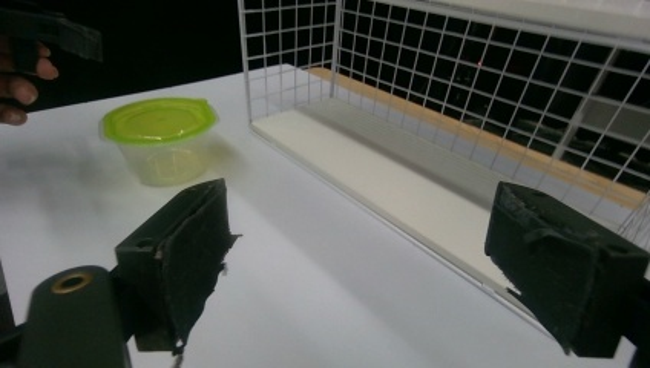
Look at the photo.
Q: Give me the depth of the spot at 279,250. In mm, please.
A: 288
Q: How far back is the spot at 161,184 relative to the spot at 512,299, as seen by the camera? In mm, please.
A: 96
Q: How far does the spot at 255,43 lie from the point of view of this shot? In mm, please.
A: 771
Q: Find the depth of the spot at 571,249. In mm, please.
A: 66
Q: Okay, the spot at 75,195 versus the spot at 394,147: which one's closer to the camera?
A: spot at 75,195
